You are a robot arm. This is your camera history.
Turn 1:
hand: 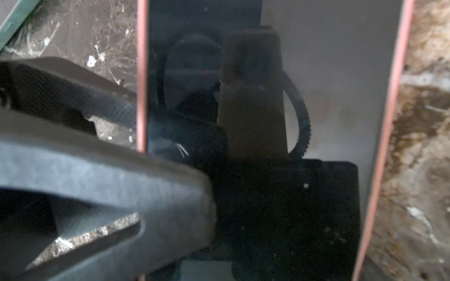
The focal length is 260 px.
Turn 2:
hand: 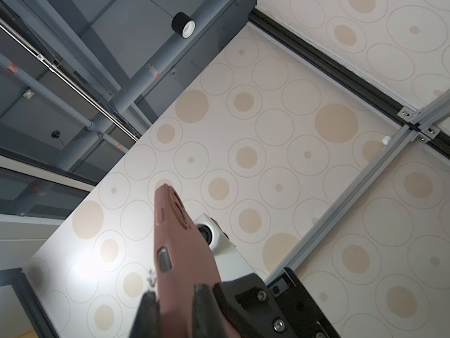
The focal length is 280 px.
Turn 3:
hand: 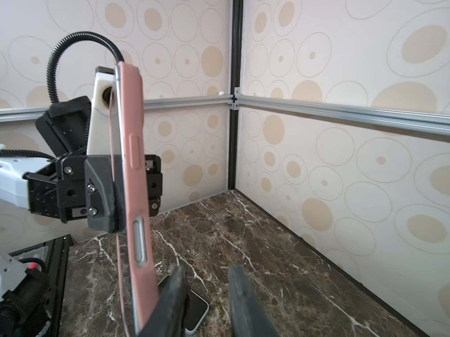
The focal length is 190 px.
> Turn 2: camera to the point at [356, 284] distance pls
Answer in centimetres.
73.2
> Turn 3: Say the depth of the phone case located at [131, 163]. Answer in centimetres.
9.0
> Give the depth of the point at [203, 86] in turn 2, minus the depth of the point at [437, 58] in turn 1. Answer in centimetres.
79.2
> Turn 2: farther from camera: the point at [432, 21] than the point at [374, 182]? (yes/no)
no
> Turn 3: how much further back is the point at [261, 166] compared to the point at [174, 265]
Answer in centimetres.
26.2
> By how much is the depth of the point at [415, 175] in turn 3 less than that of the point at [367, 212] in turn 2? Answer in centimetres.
31.2
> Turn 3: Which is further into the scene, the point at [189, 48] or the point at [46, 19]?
point at [189, 48]
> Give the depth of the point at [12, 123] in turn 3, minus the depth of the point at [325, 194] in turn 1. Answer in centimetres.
38.2
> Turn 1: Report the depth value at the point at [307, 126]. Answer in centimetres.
8.1
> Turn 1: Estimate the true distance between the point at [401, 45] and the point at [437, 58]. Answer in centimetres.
1.3
